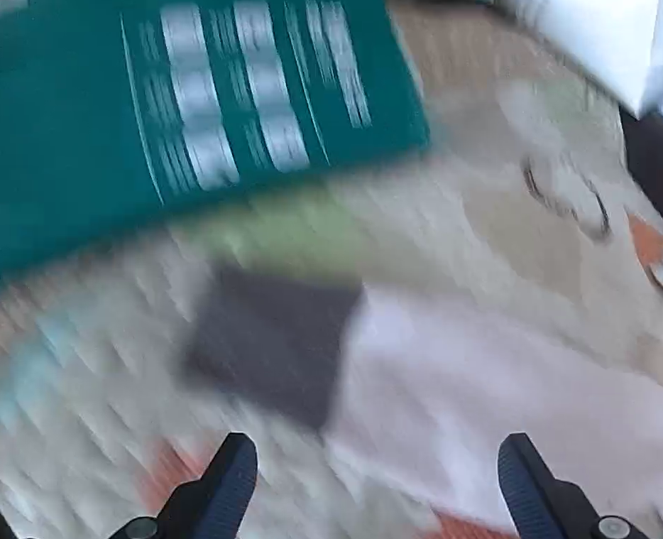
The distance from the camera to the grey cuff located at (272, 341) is 17.5 centimeters.
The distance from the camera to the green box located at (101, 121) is 16.0 centimeters.
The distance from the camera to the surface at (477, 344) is 21.3 centimeters.
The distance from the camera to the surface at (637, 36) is 36.1 centimeters.
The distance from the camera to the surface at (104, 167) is 16.2 centimeters.
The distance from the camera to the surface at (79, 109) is 15.5 centimeters.
